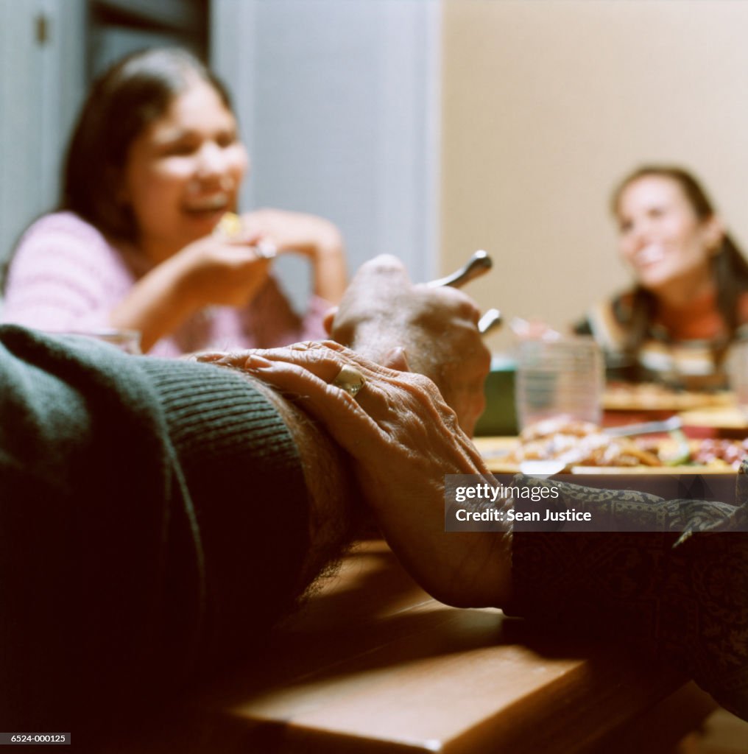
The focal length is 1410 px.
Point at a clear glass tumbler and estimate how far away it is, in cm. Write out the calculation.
Pixel: (559, 380)
Endpoints: (515, 393), (603, 368)
Span in the image = √((603 - 515)² + (393 - 368)²) = 91 px
Actual span ≈ 8.2 cm
Depth = focal length · actual span / span in the image = 1410 · 8.2 / 91 = 127.1 cm
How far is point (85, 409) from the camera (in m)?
0.70
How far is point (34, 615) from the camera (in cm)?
69.3
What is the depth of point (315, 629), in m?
0.80
